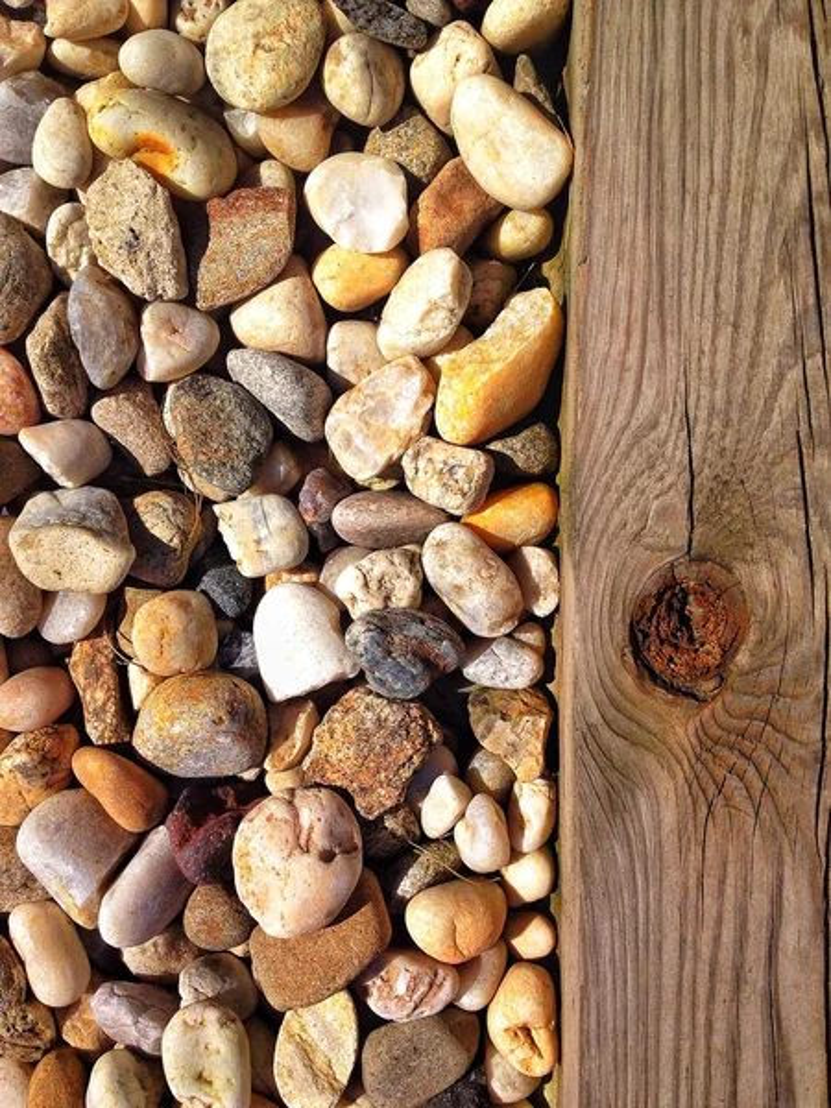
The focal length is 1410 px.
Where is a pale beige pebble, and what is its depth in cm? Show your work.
Pixel: (298, 861)
Edge pixels: (274, 937), (318, 789)
Apparent size = √((318 - 274)² + (937 - 789)²) = 154 px
Physical size ≈ 3.6 cm
Depth = focal length · physical size / apparent size = 1410 · 3.6 / 154 = 33.0 cm
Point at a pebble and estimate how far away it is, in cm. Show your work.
Pixel: (501, 370)
Edge pixels: (447, 440), (554, 300)
Apparent size = √((554 - 447)² + (440 - 300)²) = 176 px
Physical size ≈ 4.2 cm
Depth = focal length · physical size / apparent size = 1410 · 4.2 / 176 = 33.6 cm
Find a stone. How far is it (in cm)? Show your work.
Pixel: (165, 141)
Edge pixels: (91, 104), (235, 176)
Apparent size = √((235 - 91)² + (176 - 104)²) = 161 px
Physical size ≈ 3.9 cm
Depth = focal length · physical size / apparent size = 1410 · 3.9 / 161 = 34.2 cm
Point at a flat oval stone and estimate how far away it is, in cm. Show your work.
Pixel: (202, 726)
Edge pixels: (135, 730), (264, 722)
Apparent size = √((264 - 135)² + (730 - 722)²) = 129 px
Physical size ≈ 3.1 cm
Depth = focal length · physical size / apparent size = 1410 · 3.1 / 129 = 33.9 cm
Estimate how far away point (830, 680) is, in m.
0.295
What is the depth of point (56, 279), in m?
0.356
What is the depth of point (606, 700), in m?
0.308
